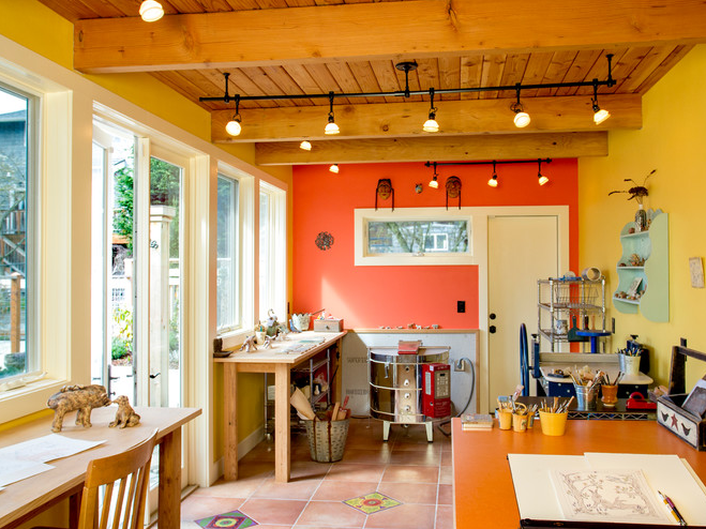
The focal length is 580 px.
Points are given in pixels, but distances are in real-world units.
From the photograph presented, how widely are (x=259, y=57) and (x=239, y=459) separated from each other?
323 cm

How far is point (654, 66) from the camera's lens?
302 cm

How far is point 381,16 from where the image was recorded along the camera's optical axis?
2449mm

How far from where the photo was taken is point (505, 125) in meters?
3.66

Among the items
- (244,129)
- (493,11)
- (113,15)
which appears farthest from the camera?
(244,129)

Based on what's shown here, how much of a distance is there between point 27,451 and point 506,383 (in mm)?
4341

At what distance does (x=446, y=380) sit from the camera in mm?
4920

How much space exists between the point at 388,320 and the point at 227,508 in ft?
8.13

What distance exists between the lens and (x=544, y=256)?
5.45 m

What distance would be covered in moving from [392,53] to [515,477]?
5.69 feet

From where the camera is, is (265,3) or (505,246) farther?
(505,246)

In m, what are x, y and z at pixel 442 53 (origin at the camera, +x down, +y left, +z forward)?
(-0.90, -0.38, 2.40)

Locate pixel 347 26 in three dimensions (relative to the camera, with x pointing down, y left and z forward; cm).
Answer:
(-103, 2, 249)

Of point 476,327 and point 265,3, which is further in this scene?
point 476,327

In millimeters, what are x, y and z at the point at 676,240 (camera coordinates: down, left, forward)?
(-131, -1772, 2996)

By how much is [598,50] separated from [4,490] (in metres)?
3.00

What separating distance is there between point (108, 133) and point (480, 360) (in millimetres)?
3754

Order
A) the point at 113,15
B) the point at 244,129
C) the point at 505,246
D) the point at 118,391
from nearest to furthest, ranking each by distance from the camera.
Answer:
the point at 113,15, the point at 118,391, the point at 244,129, the point at 505,246

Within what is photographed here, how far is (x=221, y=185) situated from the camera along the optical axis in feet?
15.4

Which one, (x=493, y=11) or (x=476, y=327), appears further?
(x=476, y=327)

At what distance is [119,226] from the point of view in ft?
11.4

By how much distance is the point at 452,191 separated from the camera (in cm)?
553

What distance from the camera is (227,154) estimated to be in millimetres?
4426
